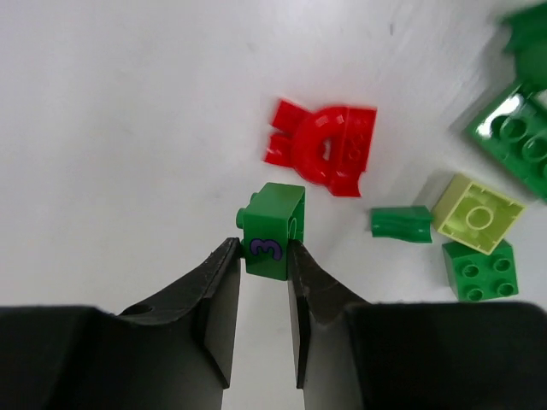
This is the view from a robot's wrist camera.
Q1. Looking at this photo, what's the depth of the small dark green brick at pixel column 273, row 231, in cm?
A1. 13.4 cm

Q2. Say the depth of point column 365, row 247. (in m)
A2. 0.212 m

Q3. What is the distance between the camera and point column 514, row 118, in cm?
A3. 16.4 cm

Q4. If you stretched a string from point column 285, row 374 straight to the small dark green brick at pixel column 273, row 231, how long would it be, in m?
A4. 0.173 m

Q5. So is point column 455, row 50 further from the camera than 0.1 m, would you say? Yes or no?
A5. yes

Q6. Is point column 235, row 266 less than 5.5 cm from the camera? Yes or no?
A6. no

